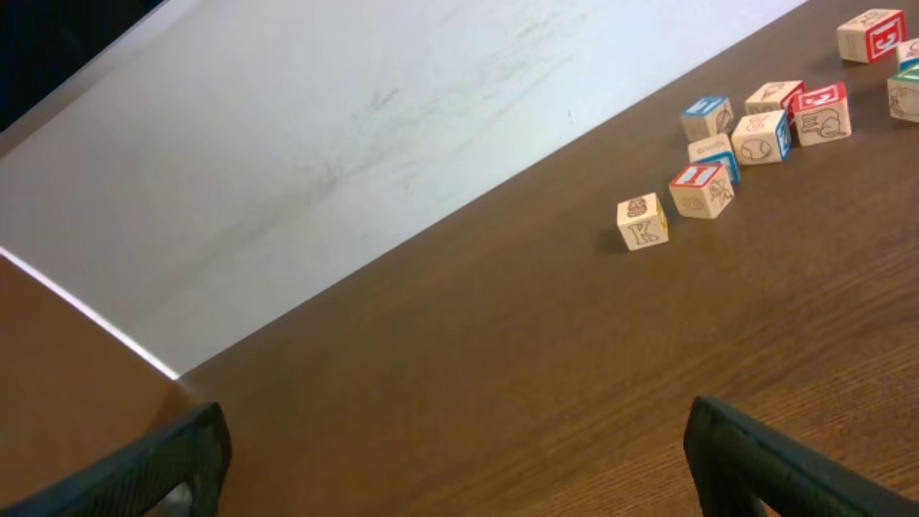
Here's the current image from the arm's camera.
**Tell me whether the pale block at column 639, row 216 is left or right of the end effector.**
right

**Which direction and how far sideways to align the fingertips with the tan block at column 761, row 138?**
right by 9.1 in

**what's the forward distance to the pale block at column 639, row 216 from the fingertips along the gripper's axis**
10.3 in

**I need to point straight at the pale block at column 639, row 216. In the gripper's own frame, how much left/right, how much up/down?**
right by 5.4 in and down by 2.1 in

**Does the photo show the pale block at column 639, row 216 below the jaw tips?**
no

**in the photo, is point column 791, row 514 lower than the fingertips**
yes

